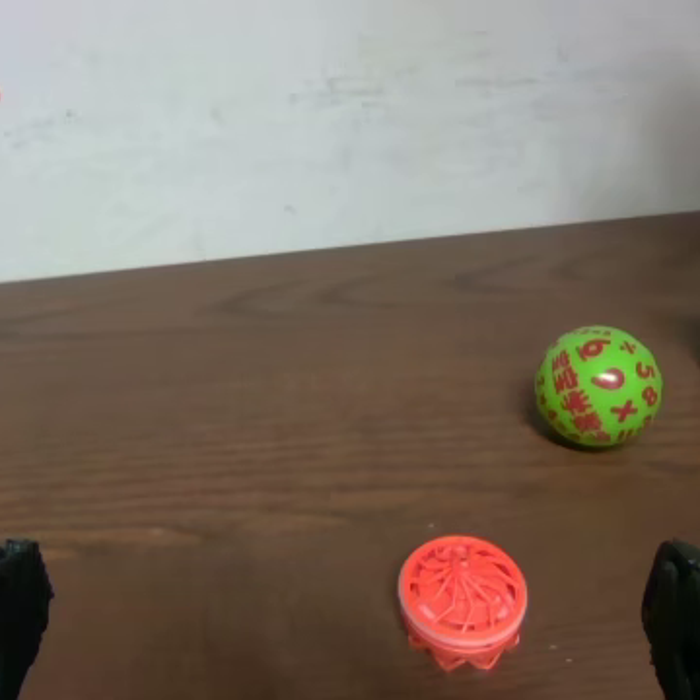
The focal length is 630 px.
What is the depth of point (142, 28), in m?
0.486
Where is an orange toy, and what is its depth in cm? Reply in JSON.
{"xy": [461, 582], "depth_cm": 26.0}
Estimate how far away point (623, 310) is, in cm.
48.5
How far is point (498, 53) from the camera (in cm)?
52.4
